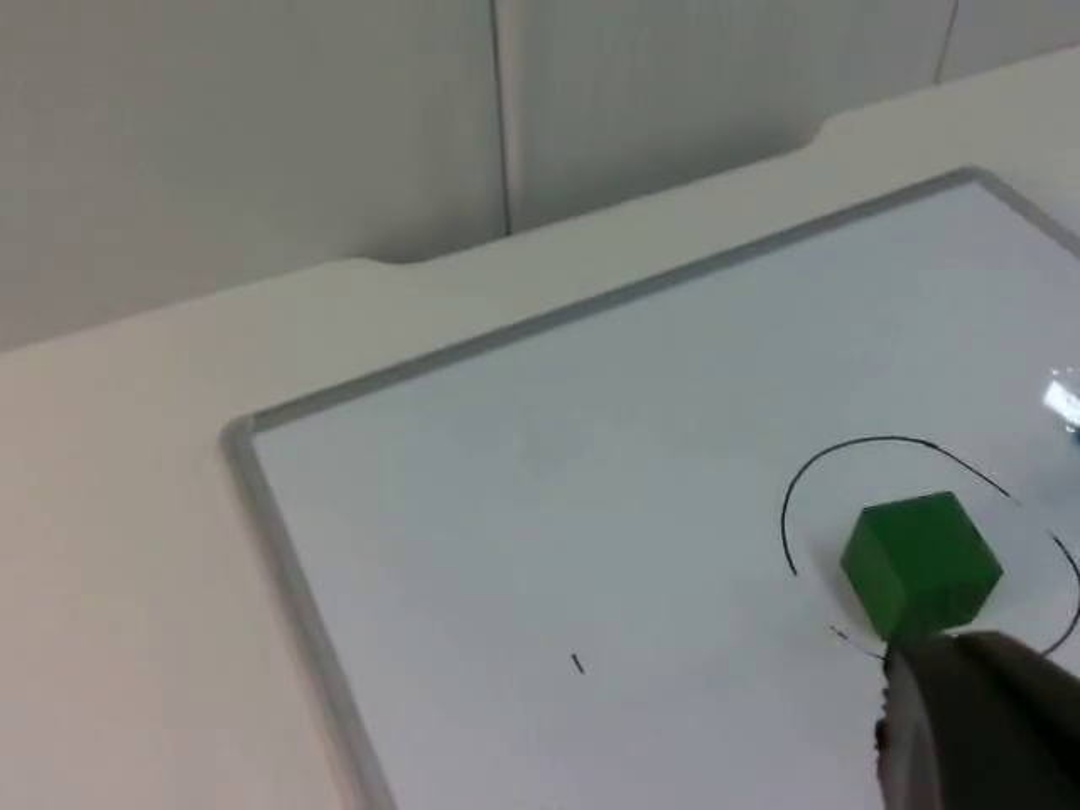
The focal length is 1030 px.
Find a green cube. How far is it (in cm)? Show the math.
Location: (923, 566)
Edges: (858, 596), (979, 532)
Span in pixels = sqrt((979 - 858)**2 + (596 - 532)**2) = 137 px
Physical span ~ 6.8 cm
Depth = focal length * physical span / span in pixels = 1030 * 6.8 / 137 = 51.1 cm
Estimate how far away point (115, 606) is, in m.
0.548
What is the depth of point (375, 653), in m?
0.525
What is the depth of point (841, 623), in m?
0.532
